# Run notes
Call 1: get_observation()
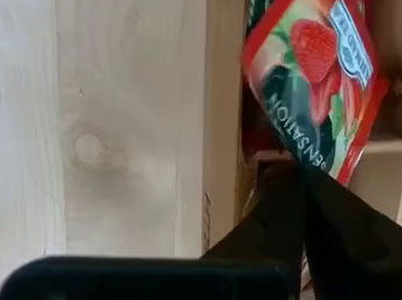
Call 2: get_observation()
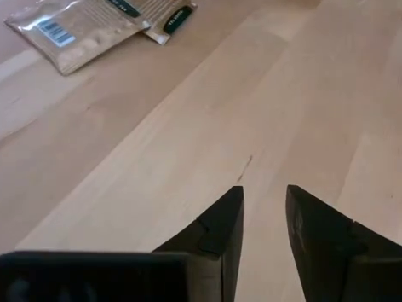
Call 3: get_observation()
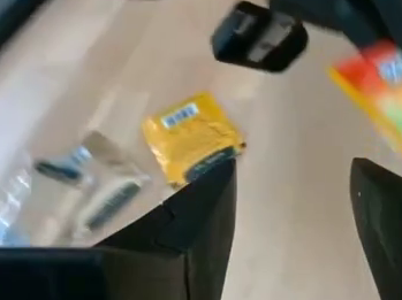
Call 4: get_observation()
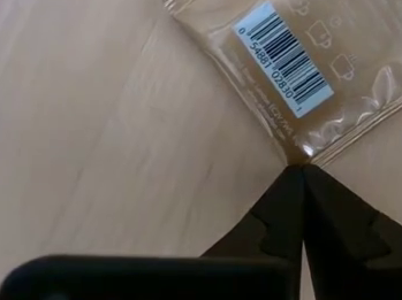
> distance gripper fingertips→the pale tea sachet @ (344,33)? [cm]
4.5
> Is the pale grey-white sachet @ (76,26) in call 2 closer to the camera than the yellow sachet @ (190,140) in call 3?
Yes.
